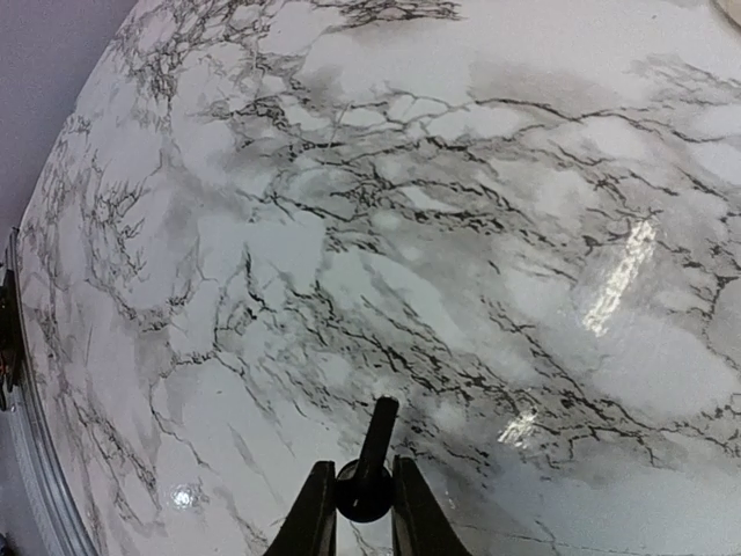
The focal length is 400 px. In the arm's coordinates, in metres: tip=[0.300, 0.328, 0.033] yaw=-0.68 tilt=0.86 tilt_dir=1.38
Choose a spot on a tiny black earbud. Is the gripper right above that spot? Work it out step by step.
Tiny black earbud: at (375, 438)
Going straight down, the gripper lands at: (364, 477)
Error right in the picture ≈ 0.004 m
Error up in the picture ≈ 0.011 m
Picture right, in the arm's axes = (cos(yaw), sin(yaw)) = (cos(-0.68), sin(-0.68)) = (0.778, -0.629)
Picture up, in the arm's axes = (-sin(yaw), cos(yaw)) = (0.629, 0.778)
Move = error right * picture right + error up * picture up = 0.004 * (0.778, -0.629) + 0.011 * (0.629, 0.778) = (0.010, 0.006) m
Goal = tip + move = (0.300, 0.328) + (0.010, 0.006) = (0.310, 0.334) m
Length of the move = sqrt(0.010^2 + 0.006^2) = 0.012 m
Lined up (within 0.02 m)? 0.012 < 0.02, so yes
